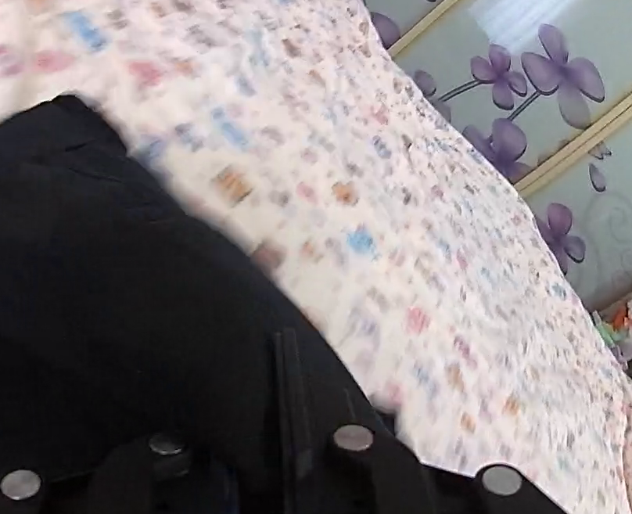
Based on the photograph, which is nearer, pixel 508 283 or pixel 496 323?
pixel 496 323

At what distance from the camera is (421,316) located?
521 mm

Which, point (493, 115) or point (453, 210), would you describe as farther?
point (493, 115)

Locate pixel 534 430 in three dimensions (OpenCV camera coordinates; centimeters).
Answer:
(31.3, 24.6, 59.6)

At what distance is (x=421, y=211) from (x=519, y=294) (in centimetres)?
37.2

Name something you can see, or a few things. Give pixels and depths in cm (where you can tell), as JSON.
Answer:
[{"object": "patterned quilt", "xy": [185, 31], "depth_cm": 45.0}, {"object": "black pants", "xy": [29, 282]}]

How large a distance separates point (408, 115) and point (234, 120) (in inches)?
23.12

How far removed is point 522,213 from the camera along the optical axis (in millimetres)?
1197

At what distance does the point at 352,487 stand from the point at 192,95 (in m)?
0.405

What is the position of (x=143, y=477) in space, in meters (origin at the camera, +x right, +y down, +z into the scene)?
(-0.028, 0.038, 0.072)

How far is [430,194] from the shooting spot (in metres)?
0.809

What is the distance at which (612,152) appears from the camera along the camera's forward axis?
187.2cm

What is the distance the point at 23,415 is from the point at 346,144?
544mm

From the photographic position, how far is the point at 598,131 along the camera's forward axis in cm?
185.9

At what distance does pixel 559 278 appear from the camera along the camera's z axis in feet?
3.757

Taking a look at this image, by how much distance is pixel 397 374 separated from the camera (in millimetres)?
431

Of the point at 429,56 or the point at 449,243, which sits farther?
the point at 429,56

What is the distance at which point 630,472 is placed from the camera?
2.973 ft
